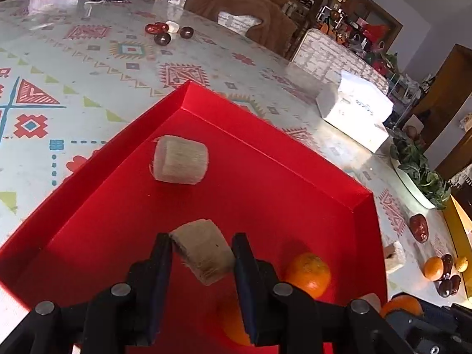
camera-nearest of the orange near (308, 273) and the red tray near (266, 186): the orange
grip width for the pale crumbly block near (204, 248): 0.020 meters
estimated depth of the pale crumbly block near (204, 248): 0.105 meters
